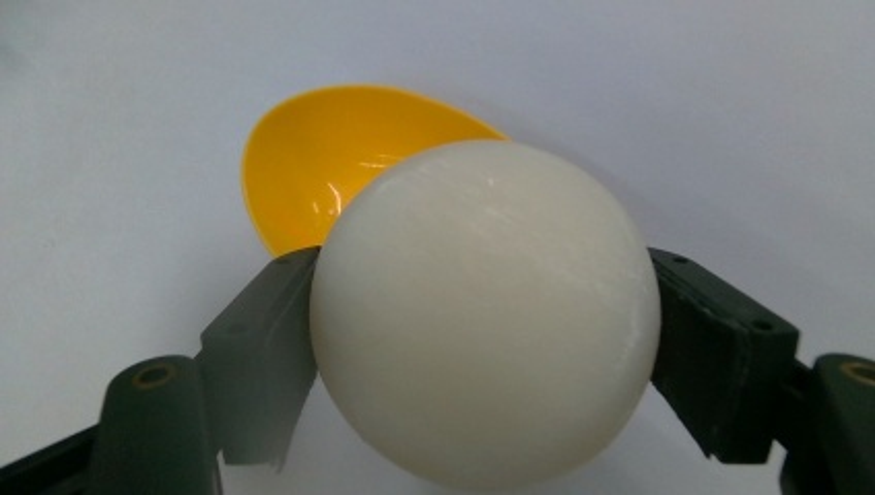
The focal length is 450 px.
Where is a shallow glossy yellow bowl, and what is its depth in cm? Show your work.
Location: (339, 133)
Edges: (247, 205), (431, 99)
Size in the image = √((431 − 247)² + (205 − 99)²) = 212 px
Actual size ≈ 6.9 cm
Depth = focal length × actual size / size in the image = 450 × 6.9 / 212 = 14.6 cm
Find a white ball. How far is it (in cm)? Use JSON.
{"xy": [483, 300], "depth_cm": 7.4}
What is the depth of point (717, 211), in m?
0.180
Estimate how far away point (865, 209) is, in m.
0.173
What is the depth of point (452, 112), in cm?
14.6
